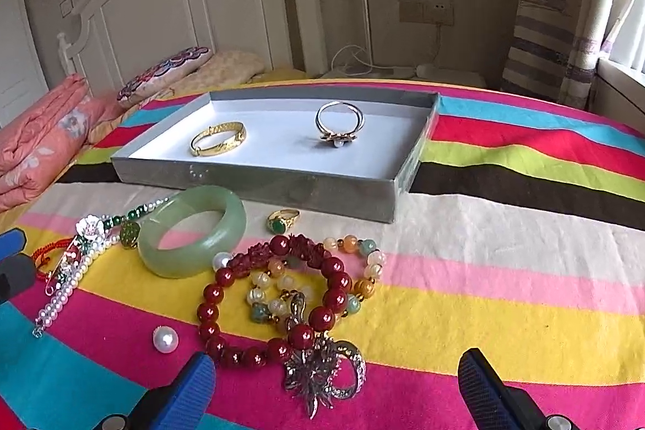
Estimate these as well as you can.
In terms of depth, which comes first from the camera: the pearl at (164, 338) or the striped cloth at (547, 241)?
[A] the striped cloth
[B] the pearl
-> [B]
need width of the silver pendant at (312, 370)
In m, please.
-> 0.026 meters
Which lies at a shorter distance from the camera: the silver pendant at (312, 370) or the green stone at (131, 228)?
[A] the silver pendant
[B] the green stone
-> [A]
